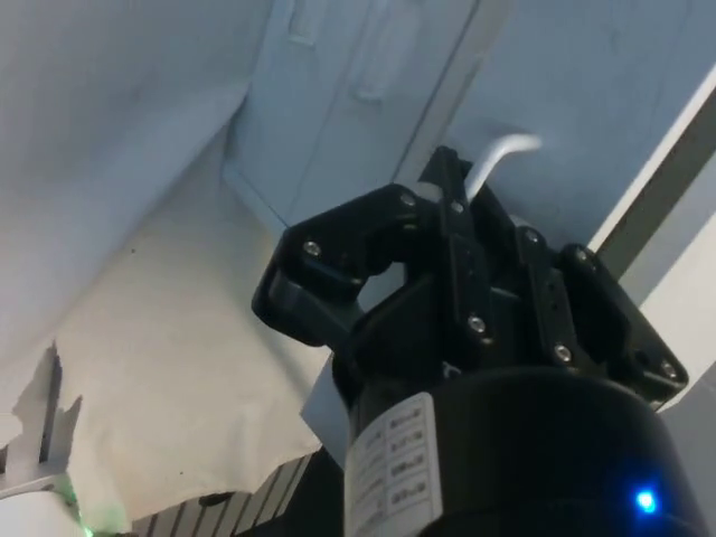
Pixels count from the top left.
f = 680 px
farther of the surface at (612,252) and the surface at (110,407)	The surface at (110,407)
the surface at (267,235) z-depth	65 cm
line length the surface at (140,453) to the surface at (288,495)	40 cm
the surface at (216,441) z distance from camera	86 cm
